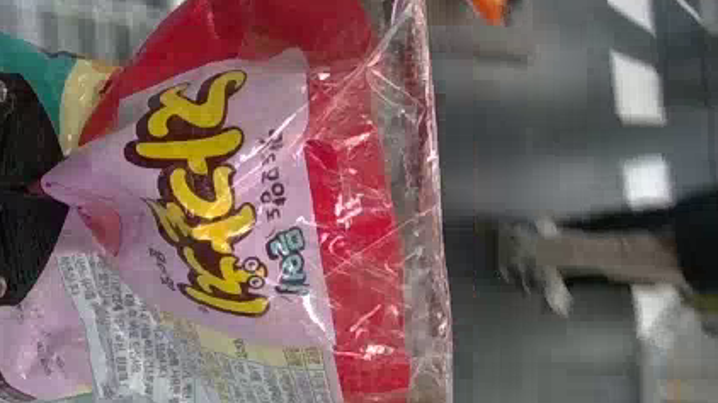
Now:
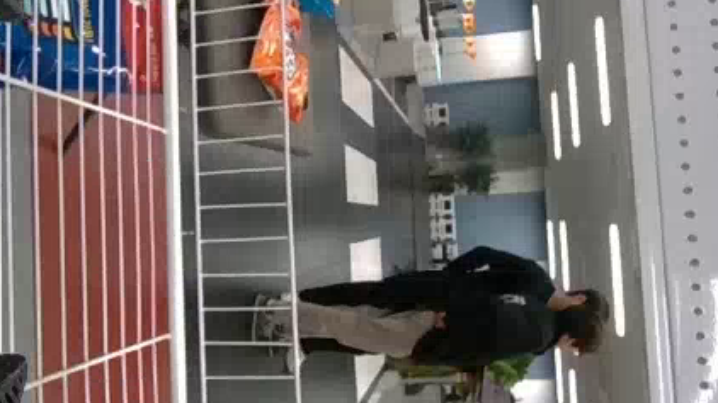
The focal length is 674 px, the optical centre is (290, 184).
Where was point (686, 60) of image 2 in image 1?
out of view
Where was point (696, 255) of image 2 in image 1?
out of view
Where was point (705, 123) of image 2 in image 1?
out of view
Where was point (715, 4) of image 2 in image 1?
out of view
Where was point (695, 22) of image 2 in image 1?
out of view
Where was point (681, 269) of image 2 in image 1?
out of view
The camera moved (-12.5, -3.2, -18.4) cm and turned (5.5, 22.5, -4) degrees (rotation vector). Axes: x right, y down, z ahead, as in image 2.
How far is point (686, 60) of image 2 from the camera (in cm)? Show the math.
Same point in image 1: out of view, so can't triangulate
Depth by eye ≈ 44.2 cm
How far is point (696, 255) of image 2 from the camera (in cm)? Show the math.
Same point in image 1: out of view, so can't triangulate
Depth by eye ≈ 43.6 cm
